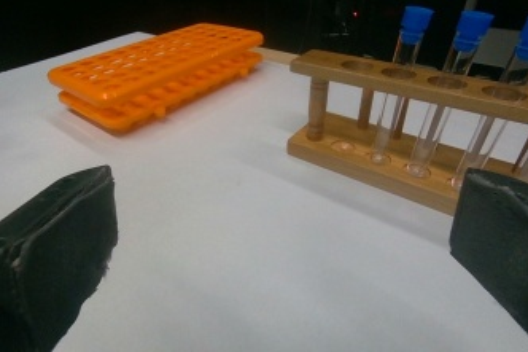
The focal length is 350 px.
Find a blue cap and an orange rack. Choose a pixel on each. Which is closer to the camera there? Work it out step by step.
Blue cap: at (417, 15), depth ≈ 21.0 cm
Orange rack: at (124, 85), depth ≈ 33.7 cm
Comparison: 21.0 < 33.7
Closer: blue cap
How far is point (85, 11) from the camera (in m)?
1.22
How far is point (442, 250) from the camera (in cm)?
21.4
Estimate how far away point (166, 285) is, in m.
0.20
